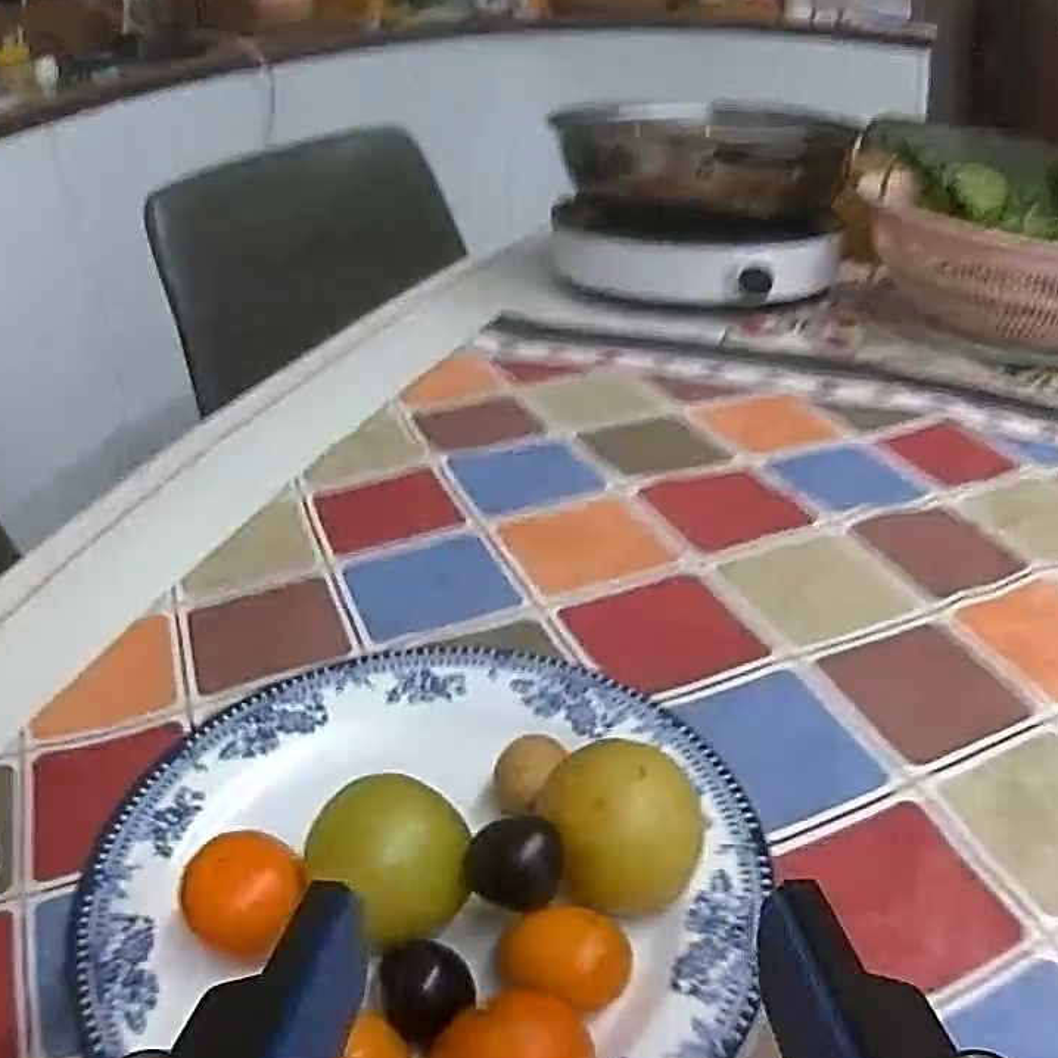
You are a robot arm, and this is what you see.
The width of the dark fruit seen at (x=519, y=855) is 1.0 in.
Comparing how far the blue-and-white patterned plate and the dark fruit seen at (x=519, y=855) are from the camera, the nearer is the dark fruit.
